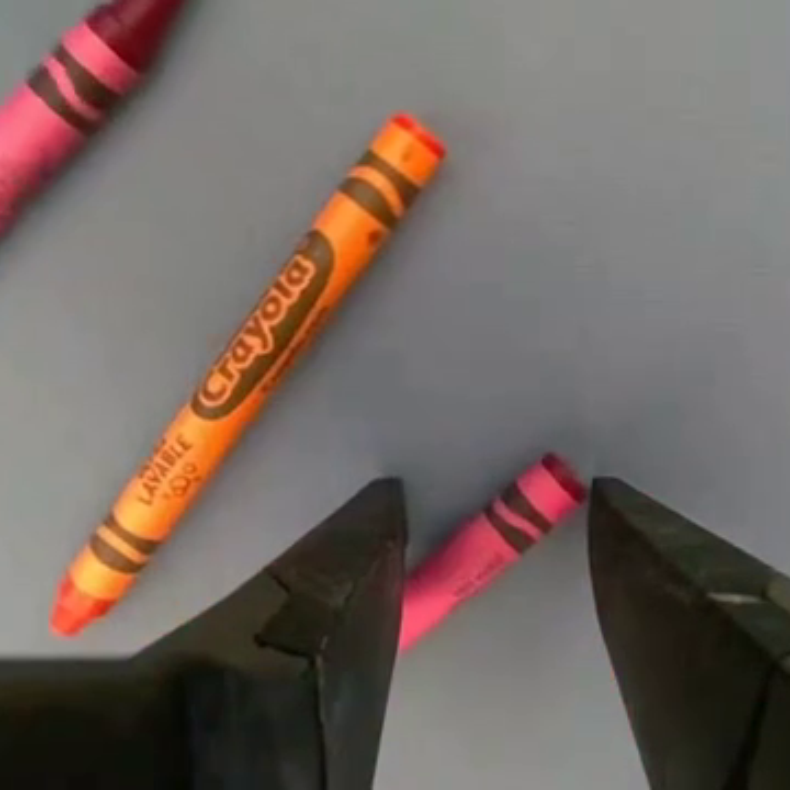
On screen, must the pink crayon at (538, 501) move down or up to reach the pink-red crayon at (36, 130)? up
To back the gripper away from the pink-red crayon at (36, 130) along the image's horizontal axis, should it move left or right? right
Is the pink crayon at (538, 501) on the right-hand or left-hand side of the pink-red crayon at (36, 130) in this picture? right
